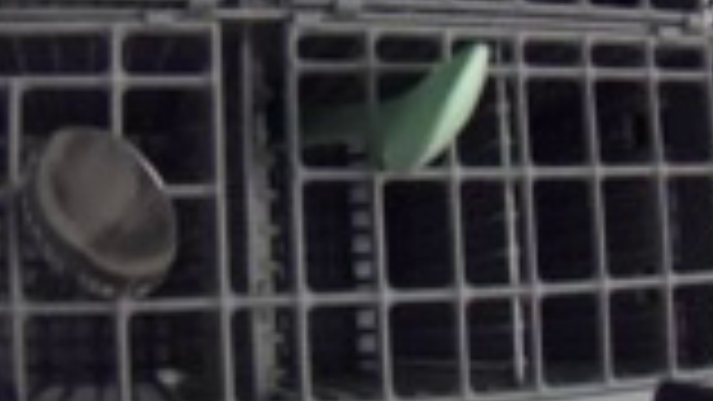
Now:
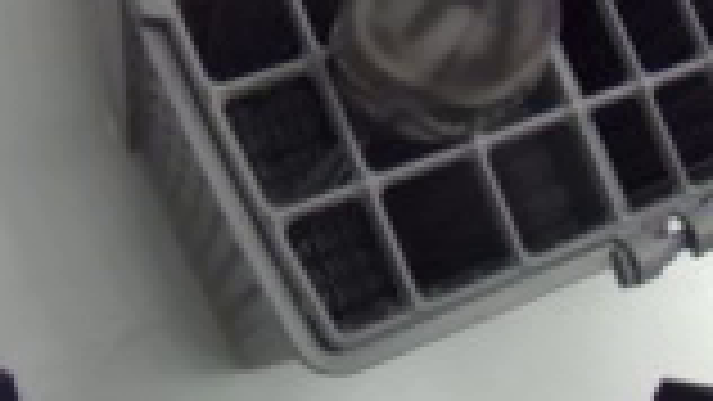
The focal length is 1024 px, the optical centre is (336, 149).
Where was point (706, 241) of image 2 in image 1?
out of view
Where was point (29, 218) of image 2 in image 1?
out of view
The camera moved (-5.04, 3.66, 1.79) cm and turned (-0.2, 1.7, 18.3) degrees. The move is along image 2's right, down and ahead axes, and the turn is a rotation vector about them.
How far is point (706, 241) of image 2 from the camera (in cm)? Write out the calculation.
Match in image 1: out of view, so can't triangulate
Estimated depth: about 15.0 cm
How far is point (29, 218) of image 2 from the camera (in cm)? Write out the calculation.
Match in image 1: out of view, so can't triangulate
Estimated depth: about 25.0 cm
